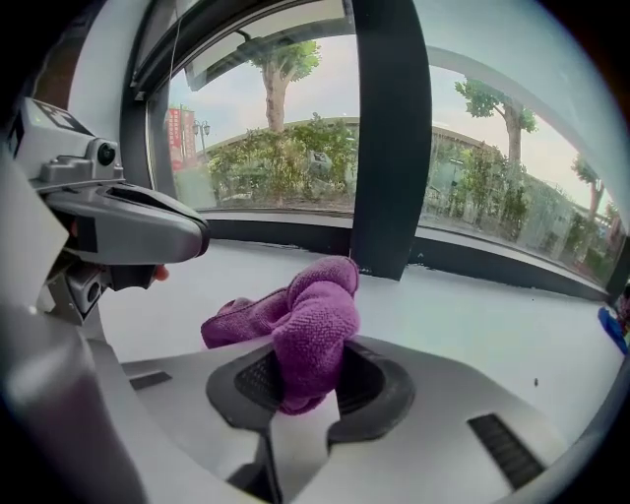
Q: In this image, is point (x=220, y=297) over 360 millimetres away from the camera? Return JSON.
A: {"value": false}
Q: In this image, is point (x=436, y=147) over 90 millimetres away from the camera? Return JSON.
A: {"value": true}
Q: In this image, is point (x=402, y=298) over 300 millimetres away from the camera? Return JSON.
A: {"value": false}
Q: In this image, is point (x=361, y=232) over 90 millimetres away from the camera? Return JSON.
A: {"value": true}
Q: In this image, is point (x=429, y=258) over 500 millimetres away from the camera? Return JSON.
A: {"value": false}
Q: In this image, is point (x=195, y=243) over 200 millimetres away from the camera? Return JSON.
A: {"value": false}
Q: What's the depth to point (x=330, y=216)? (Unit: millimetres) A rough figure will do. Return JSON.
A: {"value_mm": 286}
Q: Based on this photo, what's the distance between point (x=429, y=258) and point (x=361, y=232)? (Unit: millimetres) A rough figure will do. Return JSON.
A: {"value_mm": 132}
